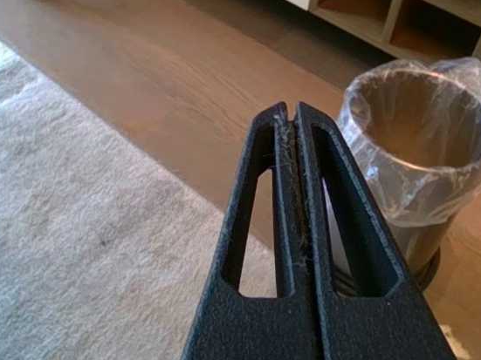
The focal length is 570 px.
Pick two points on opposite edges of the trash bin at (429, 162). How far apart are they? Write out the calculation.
Actual size ≈ 19.7 cm
Edges: (341, 110), (479, 191)
Apparent size = √((479 − 341)² + (191 − 110)²) = 160 px
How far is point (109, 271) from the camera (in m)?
0.905
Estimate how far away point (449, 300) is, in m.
0.916
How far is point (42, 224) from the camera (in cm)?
95.6
